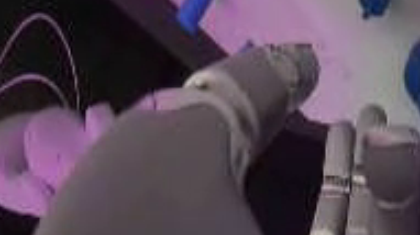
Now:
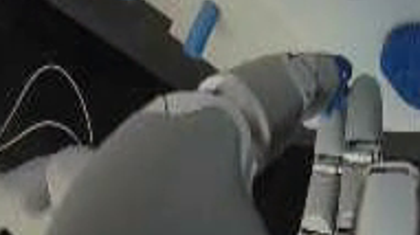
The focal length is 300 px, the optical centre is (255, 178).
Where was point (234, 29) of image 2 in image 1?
[237, 1]
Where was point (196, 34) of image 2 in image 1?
[195, 0]
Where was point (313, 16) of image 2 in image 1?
[331, 2]
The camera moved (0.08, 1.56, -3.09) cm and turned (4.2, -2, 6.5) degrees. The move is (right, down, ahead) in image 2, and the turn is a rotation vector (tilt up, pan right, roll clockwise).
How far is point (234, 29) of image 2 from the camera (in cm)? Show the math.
Match in image 1: (237, 1)
Lens distortion: too large to triangulate
Depth by eye ~ 26.6 cm
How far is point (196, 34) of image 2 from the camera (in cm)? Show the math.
Match in image 1: (195, 0)
Lens distortion: too large to triangulate
Depth by eye ~ 22.3 cm
